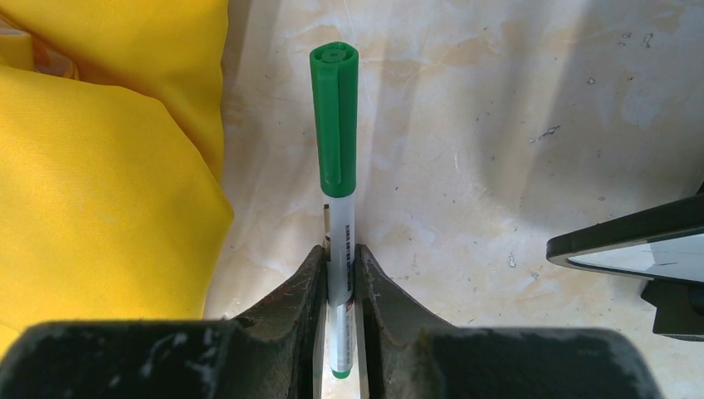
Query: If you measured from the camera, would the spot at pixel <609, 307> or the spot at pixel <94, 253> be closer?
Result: That would be the spot at pixel <94, 253>.
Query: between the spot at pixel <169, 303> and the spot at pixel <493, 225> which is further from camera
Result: That's the spot at pixel <493, 225>.
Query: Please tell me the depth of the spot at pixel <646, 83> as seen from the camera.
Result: It's about 119 mm away.
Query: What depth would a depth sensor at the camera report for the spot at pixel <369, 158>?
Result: 137 mm, roughly.
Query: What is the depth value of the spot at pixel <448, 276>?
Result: I'd estimate 151 mm.
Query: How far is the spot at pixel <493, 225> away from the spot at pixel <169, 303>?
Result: About 120 mm.
